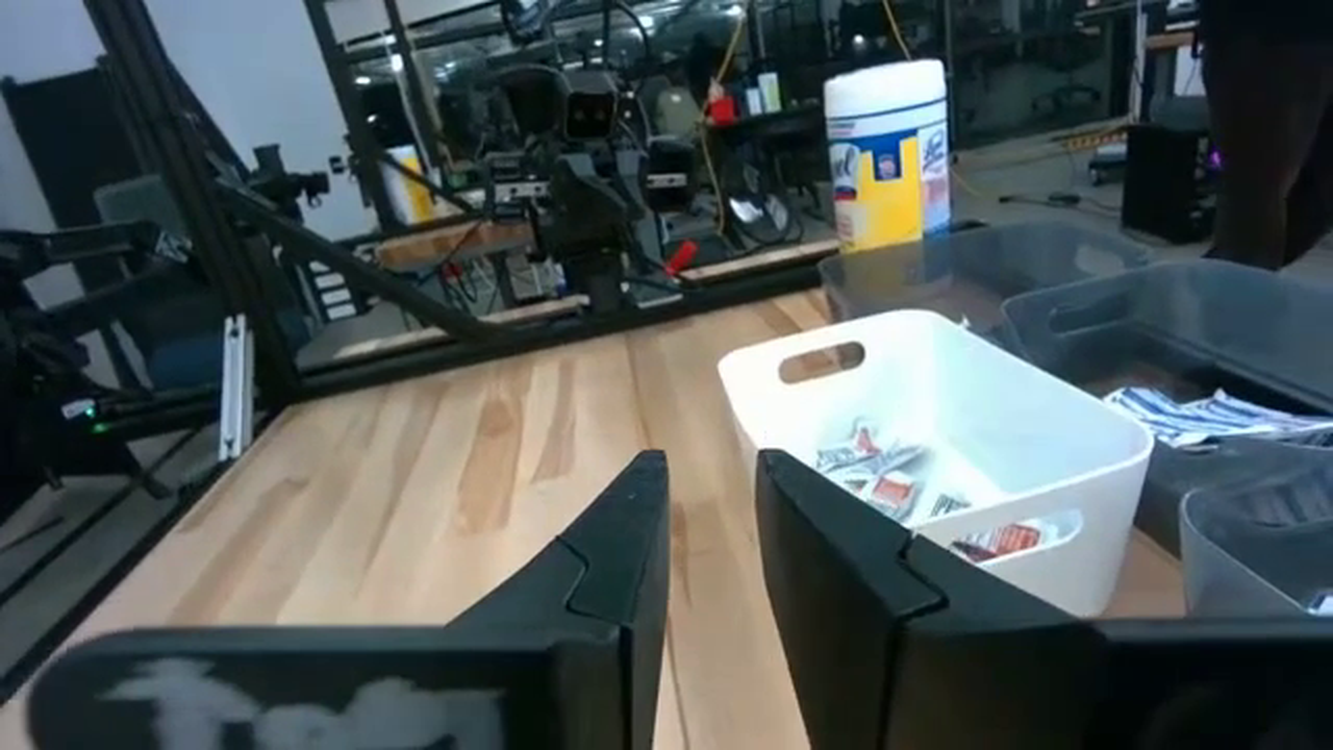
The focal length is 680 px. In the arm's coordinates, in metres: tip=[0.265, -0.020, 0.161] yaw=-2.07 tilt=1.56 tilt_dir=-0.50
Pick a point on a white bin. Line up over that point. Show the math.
White bin: at (1052, 451)
Spot straight below the gripper: below the picture
Gap right in the picture ~ 0.147 m
Gap up in the picture ~ 0.184 m
Picture right, in the arm's axes = (cos(yaw), sin(yaw)) = (cos(-2.07), sin(-2.07)) = (-0.479, -0.878)
Picture up, in the arm's axes = (-sin(yaw), cos(yaw)) = (0.878, -0.479)
Move = gap right * picture right + gap up * picture up = 0.147 * (-0.479, -0.878) + 0.184 * (0.878, -0.479) = (0.091, -0.217) m
New position = tip + move = (0.265, -0.020) + (0.091, -0.217) = (0.356, -0.237) m
Distance to move = sqrt(0.091**2 + (-0.217)**2) = 0.235 m
Lined up to begin with (within 0.02 m)? 0.235 >= 0.02, so no
